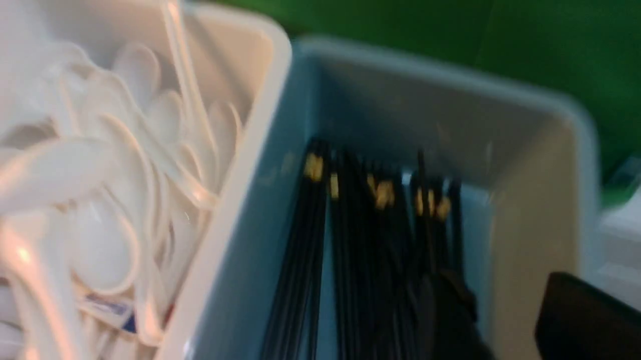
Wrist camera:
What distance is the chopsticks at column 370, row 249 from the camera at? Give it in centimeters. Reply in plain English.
Measured from the camera, the chopsticks at column 370, row 249 is 35.1 centimeters away.
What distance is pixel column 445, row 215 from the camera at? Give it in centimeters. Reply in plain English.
Measured from the camera, pixel column 445, row 215 is 37.4 centimeters away.
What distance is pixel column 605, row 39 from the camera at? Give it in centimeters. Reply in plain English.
Measured from the camera, pixel column 605, row 39 is 27.4 centimeters away.
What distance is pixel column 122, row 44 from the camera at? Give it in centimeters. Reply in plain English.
Measured from the camera, pixel column 122, row 44 is 34.7 centimeters away.
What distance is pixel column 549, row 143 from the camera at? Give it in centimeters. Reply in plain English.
Measured from the camera, pixel column 549, row 143 is 32.1 centimeters away.
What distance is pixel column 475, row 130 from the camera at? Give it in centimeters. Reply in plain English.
Measured from the camera, pixel column 475, row 130 is 33.7 centimeters away.
